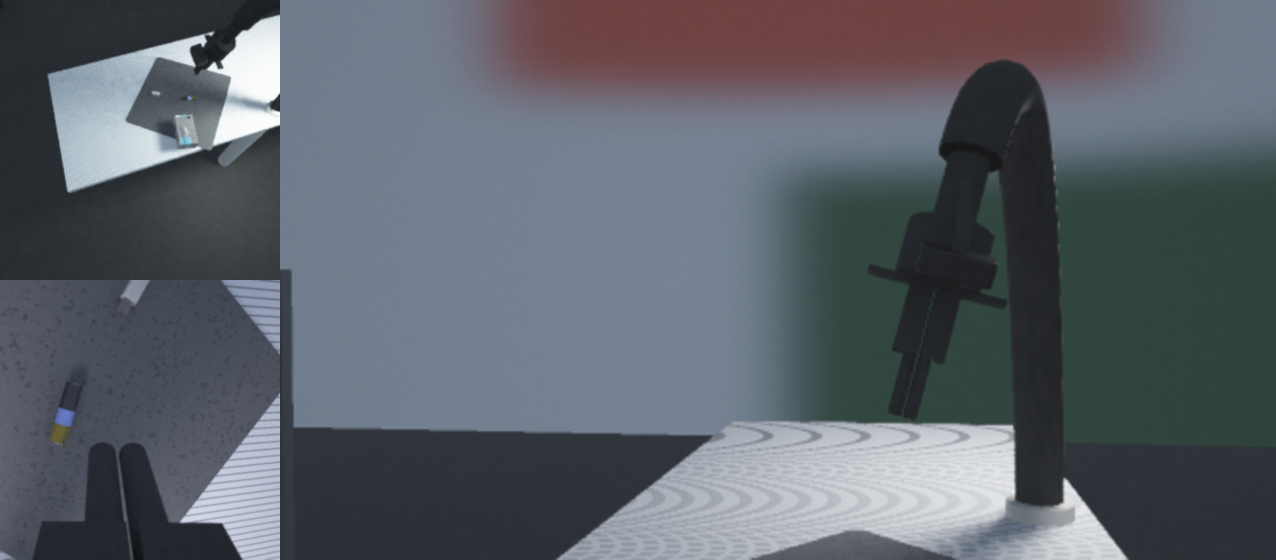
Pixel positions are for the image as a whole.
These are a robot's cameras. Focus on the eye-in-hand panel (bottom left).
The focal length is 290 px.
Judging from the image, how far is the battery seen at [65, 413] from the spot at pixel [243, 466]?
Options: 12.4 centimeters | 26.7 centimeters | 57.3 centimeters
26.7 centimeters
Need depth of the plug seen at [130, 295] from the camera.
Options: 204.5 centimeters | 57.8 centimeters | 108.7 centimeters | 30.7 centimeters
30.7 centimeters
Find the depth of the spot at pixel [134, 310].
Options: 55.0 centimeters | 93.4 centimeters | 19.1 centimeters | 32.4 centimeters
32.4 centimeters
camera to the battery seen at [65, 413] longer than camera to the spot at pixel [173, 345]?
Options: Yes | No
No
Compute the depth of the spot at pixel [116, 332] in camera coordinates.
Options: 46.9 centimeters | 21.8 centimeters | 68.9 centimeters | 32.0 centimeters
32.0 centimeters
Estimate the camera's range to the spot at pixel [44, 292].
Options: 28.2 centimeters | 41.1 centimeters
28.2 centimeters
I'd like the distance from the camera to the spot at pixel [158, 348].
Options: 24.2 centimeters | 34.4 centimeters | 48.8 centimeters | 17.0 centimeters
34.4 centimeters
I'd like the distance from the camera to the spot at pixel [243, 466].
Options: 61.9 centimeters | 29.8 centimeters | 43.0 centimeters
43.0 centimeters
